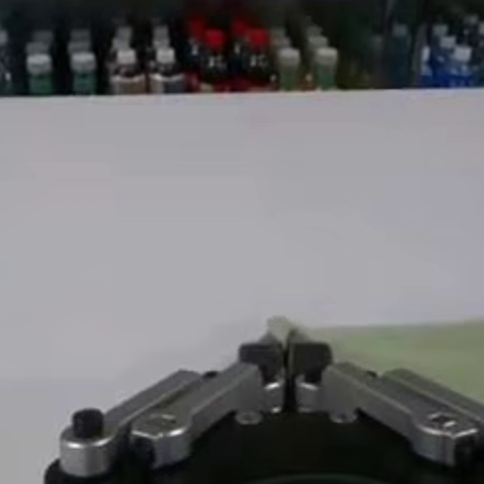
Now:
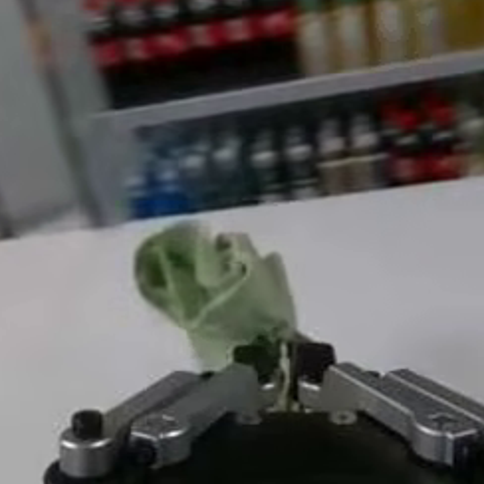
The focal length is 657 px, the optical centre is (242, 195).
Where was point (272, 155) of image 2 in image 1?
[49, 60]
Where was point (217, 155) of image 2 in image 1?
out of view
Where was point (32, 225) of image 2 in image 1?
out of view
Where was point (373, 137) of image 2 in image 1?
[175, 55]
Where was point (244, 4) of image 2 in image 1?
out of view
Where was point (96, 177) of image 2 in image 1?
out of view
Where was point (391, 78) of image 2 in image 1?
out of view
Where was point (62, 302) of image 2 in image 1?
out of view
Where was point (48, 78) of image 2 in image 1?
out of view
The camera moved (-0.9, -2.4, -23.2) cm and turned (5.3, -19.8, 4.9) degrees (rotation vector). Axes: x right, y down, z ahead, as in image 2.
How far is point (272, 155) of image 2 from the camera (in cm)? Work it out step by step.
Same point in image 1: (49, 60)
Lens distortion: small
Corrected for the turn = (49, 60) rotated by (-5.3, 19.8, -4.9) degrees = (275, 134)
Shift in y = 134 - 155 = -21 px
Pixels from centre = 134 - 195 = -61 px
Depth = (focal length * move down - pixels from centre * move ahead) / shift = (657 * (-2.4) - (-61) * (-23.2)) / (-21) = (-1576.8 - 1415.2) / (-21) = -2992 / (-21) = 142.5 cm
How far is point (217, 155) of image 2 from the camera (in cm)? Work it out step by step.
Same point in image 1: out of view, so can't triangulate
Depth by eye ≈ 142.9 cm
